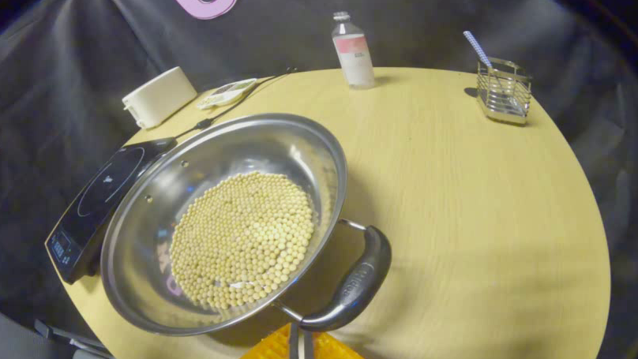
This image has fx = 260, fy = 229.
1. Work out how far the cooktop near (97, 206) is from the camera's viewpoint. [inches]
approx. 12.4 in
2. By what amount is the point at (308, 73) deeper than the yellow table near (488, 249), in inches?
approx. 18.0 in
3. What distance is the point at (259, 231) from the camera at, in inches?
approx. 9.8 in
